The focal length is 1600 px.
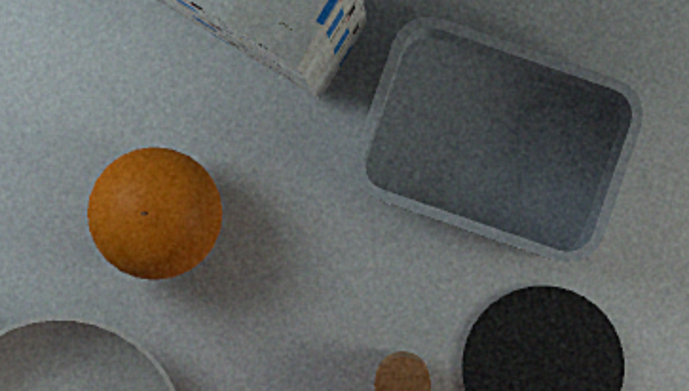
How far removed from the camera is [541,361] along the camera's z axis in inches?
39.79

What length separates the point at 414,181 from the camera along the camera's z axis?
1.016 m

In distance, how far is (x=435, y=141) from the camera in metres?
1.015

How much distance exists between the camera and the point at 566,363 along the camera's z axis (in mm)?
1010

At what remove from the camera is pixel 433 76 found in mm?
1016

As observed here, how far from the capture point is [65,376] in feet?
3.350

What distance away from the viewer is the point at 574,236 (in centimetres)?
101.2

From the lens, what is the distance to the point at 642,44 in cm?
101.5
